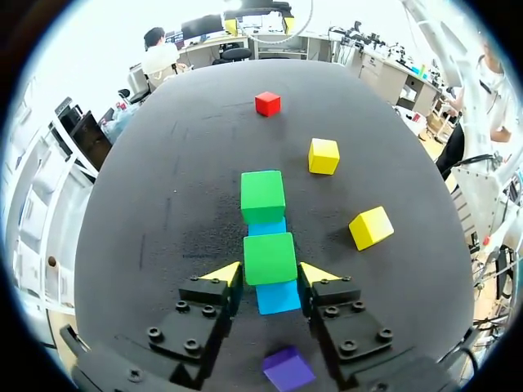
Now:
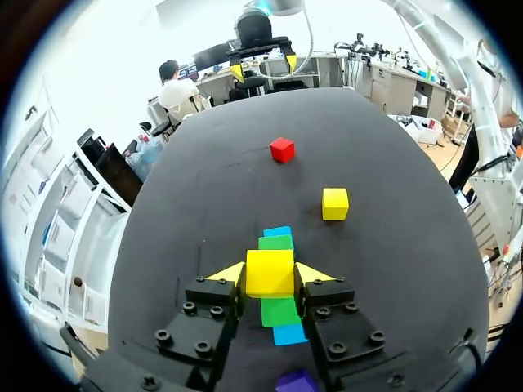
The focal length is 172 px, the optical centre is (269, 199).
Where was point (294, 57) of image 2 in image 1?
[292, 20]
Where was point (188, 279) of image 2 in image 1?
[155, 236]
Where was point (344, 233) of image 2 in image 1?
[332, 186]
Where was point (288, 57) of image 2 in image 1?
[286, 19]
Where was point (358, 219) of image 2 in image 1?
[347, 173]
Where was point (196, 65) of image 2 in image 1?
[183, 34]
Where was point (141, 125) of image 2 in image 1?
[120, 92]
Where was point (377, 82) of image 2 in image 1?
[366, 69]
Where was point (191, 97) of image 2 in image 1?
[174, 64]
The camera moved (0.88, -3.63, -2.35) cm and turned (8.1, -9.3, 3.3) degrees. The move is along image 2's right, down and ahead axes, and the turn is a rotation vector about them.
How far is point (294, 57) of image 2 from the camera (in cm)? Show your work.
In image 1: (292, 20)
Lens distortion: too large to triangulate
Depth ≈ 23.8 cm
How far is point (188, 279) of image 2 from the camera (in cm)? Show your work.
In image 1: (155, 236)
Lens distortion: too large to triangulate
Depth ≈ 19.5 cm
